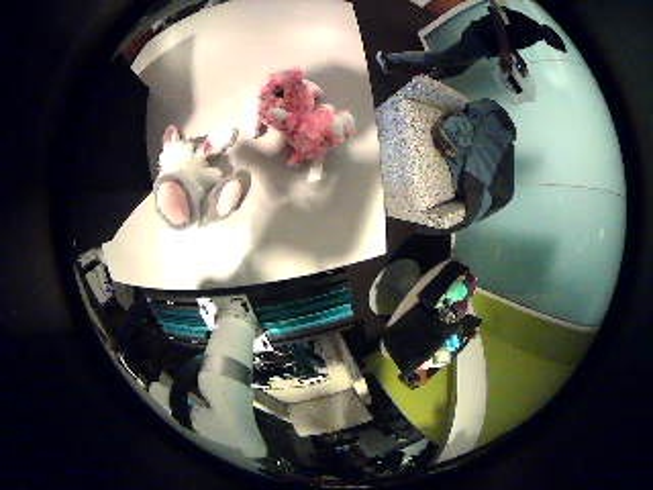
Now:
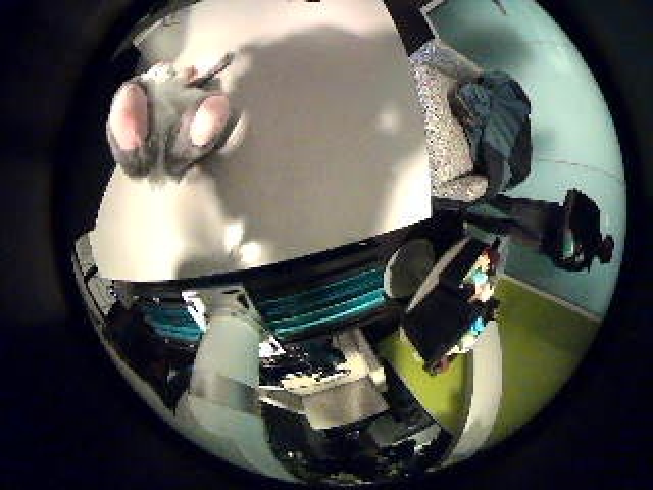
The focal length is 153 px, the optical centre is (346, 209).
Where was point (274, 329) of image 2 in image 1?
[266, 330]
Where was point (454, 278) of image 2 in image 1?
[432, 297]
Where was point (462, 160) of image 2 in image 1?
[442, 190]
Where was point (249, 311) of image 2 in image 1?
[249, 314]
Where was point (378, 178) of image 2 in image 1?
[343, 227]
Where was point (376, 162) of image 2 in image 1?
[342, 216]
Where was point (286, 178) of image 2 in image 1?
[281, 229]
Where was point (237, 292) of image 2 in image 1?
[241, 300]
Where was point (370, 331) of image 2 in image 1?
[356, 346]
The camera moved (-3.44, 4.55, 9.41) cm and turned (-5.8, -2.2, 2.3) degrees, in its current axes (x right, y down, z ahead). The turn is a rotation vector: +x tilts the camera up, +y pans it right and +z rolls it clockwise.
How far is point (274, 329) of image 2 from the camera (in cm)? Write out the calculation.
Match in image 1: (266, 330)
Lens distortion: too large to triangulate
Depth: about 21.8 cm
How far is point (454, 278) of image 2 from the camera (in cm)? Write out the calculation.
Match in image 1: (432, 297)
Lens distortion: too large to triangulate
Depth: about 64.1 cm
